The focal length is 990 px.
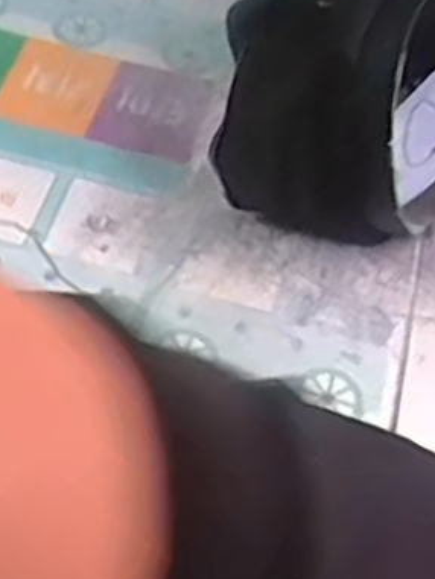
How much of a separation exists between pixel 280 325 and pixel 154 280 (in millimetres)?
82

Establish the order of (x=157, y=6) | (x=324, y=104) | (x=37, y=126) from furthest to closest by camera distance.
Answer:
(x=157, y=6)
(x=37, y=126)
(x=324, y=104)

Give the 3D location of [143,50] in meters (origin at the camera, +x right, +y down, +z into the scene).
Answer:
(-0.056, -0.180, 0.745)

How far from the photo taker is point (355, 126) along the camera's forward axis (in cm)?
53.3

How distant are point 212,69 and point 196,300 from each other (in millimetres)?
216

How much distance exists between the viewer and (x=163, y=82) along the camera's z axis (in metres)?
0.725

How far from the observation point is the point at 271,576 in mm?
172

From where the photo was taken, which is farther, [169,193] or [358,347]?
[169,193]

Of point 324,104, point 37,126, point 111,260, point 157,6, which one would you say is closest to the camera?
point 324,104

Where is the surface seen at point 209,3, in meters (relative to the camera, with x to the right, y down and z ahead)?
(-0.007, -0.234, 0.812)

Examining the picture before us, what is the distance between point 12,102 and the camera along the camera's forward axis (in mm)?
696

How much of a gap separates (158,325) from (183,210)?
93mm

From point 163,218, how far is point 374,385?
0.173m

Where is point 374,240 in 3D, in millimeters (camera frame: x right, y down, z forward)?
(100, -31, 638)

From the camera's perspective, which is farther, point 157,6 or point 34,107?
point 157,6

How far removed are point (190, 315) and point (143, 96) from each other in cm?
19.8

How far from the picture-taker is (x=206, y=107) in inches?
28.32

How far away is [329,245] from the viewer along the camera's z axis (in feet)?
2.107

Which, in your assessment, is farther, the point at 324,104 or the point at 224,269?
the point at 224,269

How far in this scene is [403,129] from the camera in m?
0.685

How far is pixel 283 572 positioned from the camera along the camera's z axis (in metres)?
0.174

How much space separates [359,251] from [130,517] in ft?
1.677

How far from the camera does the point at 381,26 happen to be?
0.556 meters
